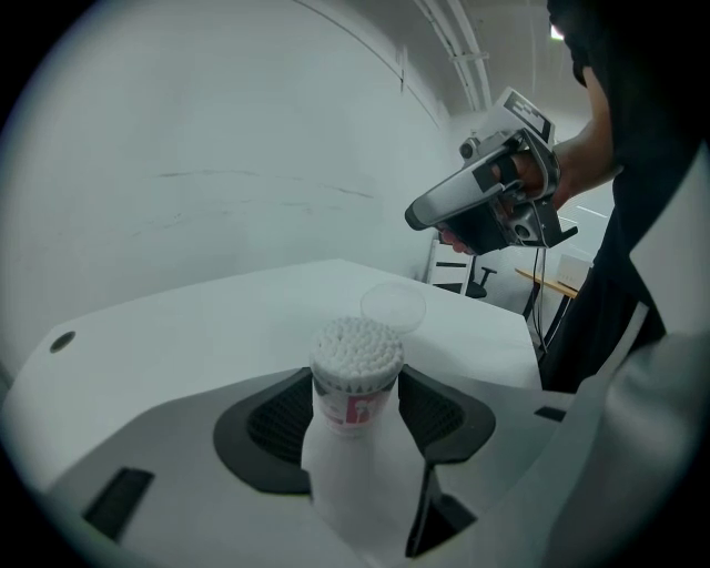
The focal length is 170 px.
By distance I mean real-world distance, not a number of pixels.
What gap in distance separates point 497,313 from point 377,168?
100.0 cm

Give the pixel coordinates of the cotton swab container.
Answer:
[355, 383]

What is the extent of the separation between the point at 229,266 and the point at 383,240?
0.942 metres

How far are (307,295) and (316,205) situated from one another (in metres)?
0.543

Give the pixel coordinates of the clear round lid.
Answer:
[393, 305]

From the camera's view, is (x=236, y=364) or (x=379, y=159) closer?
(x=236, y=364)

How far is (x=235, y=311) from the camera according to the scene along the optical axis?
0.253 m

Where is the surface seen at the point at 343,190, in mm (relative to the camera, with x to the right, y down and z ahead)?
(-61, -483, 787)

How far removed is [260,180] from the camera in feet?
1.667

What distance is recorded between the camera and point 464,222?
0.500 feet

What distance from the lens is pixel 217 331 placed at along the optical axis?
0.201m

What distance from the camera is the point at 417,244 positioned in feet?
5.209

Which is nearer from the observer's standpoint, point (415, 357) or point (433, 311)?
point (415, 357)

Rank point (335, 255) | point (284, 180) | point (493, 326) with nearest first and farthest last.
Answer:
point (493, 326) < point (284, 180) < point (335, 255)

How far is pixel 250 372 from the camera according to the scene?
155 mm

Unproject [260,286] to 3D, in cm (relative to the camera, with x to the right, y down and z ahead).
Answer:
(-21.5, 0.5, 34.9)

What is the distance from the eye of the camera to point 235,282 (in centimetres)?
35.4

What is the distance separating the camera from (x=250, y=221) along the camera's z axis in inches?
21.03

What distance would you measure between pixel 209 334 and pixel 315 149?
0.790m
